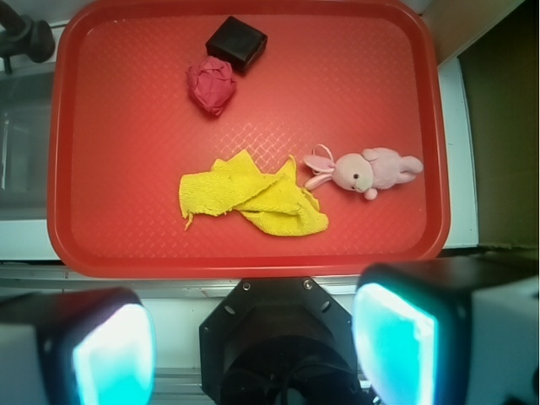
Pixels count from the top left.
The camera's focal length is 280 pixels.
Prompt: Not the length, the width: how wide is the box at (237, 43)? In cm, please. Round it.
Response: About 5 centimeters.

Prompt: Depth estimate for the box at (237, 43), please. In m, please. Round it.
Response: About 0.27 meters.

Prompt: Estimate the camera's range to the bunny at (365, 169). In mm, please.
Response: About 265 millimeters.

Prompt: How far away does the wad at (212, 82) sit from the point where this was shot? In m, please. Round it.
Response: About 0.27 meters.

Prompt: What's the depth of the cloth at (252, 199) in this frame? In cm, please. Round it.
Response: About 27 centimeters.

